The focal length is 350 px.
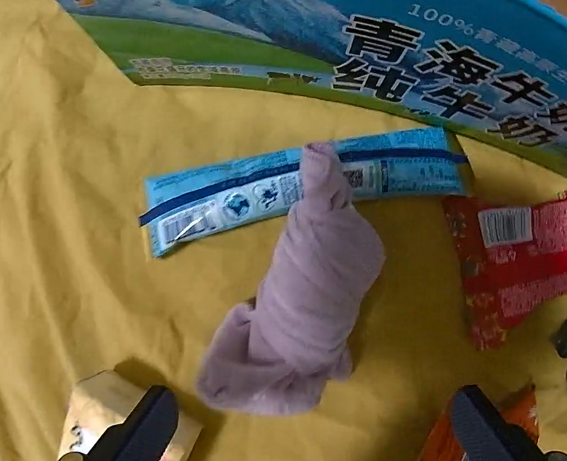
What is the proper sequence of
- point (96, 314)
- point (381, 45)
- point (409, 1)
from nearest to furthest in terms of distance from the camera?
point (409, 1)
point (381, 45)
point (96, 314)

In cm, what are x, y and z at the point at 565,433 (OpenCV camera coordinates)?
(16.9, 11.4, 12.8)

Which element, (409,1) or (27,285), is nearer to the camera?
(409,1)

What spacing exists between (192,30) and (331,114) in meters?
0.07

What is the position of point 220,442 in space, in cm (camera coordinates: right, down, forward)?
(-3.2, 9.7, 13.9)

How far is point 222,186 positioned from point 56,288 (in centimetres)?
9.4

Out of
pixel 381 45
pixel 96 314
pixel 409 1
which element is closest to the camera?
pixel 409 1

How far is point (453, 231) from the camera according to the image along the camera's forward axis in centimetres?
15.2

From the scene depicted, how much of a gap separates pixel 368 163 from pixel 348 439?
128mm

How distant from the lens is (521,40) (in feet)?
0.24

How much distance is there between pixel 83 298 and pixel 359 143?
0.476 ft

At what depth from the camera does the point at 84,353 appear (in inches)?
5.39

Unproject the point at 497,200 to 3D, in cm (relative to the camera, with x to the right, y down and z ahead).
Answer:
(10.7, -1.9, 15.1)

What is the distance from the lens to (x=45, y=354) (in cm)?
13.6

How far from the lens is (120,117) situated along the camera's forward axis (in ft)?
0.49

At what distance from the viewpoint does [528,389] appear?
14.0cm

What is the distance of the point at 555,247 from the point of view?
0.14 metres

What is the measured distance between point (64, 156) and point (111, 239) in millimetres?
53

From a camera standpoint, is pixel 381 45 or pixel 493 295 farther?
pixel 493 295

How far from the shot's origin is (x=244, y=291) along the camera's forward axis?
14.7 cm

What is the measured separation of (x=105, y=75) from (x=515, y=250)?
8.90 inches

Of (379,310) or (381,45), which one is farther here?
(379,310)

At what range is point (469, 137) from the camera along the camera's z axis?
157mm
